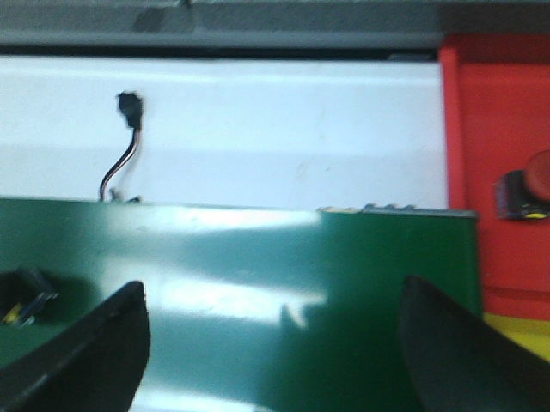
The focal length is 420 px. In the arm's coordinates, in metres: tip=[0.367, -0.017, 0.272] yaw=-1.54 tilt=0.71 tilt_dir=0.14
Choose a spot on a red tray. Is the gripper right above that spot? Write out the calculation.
Red tray: at (495, 75)
Going straight down, the gripper lands at: (308, 333)
Error right in the image: about 0.179 m
Error up in the image: about 0.224 m
Image right, in the arm's axes = (cos(yaw), sin(yaw)) = (cos(-1.54), sin(-1.54)) = (0.031, -1.000)
Image up, in the arm's axes = (-sin(yaw), cos(yaw)) = (1.000, 0.031)
Move = error right * image right + error up * image up = 0.179 * (0.031, -1.000) + 0.224 * (1.000, 0.031) = (0.230, -0.172) m
Goal = tip + move = (0.367, -0.017) + (0.230, -0.172) = (0.597, -0.189) m
Length of the move = sqrt(0.230^2 + (-0.172)^2) = 0.287 m
Lined up (within 0.02 m)? 0.287 >= 0.02, so no
